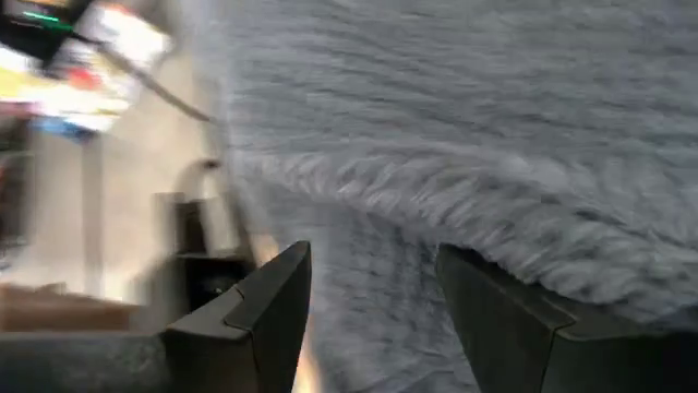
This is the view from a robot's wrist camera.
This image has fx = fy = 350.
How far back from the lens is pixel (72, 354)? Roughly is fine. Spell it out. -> Three centimetres
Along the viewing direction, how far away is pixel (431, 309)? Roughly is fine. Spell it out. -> Eleven centimetres
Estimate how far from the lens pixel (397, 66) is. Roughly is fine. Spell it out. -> Thirteen centimetres
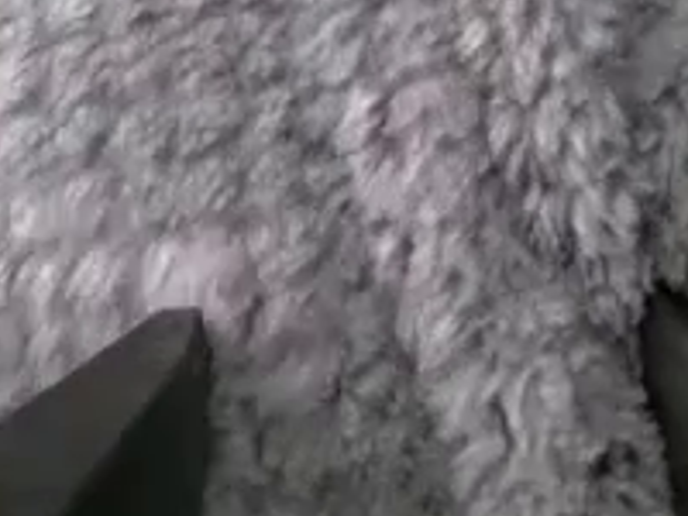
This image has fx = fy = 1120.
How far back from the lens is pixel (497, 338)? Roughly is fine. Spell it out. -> Ten centimetres
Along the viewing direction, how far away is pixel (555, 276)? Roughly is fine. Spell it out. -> Ten centimetres
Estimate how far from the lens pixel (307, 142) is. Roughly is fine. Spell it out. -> Eleven centimetres
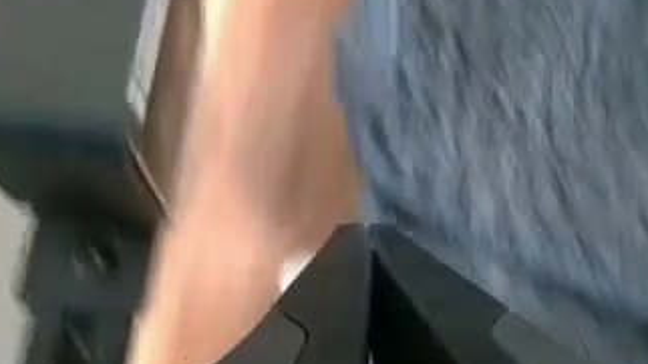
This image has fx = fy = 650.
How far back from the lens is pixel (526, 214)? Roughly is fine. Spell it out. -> Twelve centimetres
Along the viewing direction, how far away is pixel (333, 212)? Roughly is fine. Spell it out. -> Fourteen centimetres
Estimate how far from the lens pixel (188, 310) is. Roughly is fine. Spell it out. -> Thirteen centimetres
